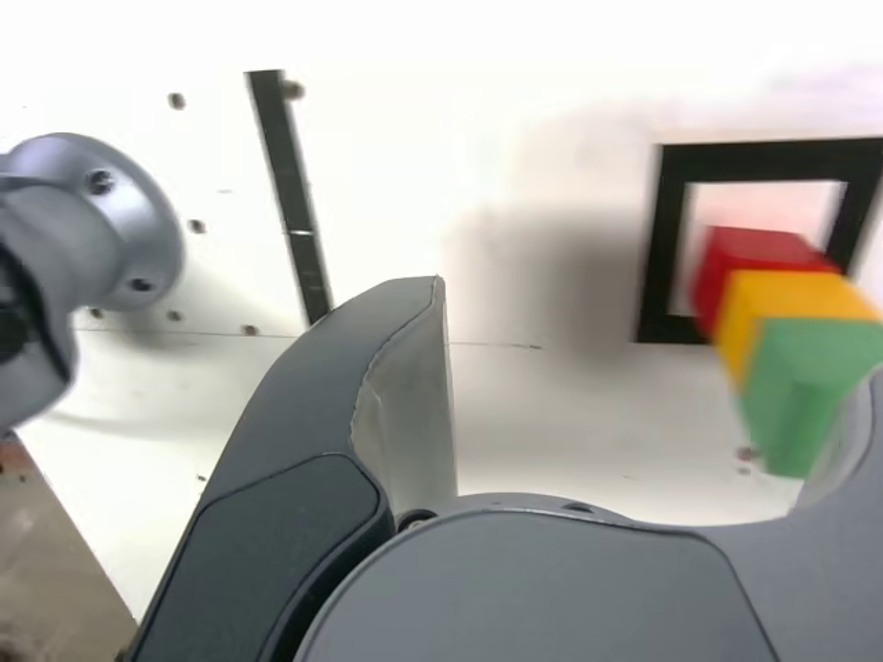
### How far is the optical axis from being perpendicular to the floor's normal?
56°

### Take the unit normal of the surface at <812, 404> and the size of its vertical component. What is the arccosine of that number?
14°

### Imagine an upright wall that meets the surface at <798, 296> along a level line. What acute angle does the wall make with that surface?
1°

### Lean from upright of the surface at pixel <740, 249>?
1°

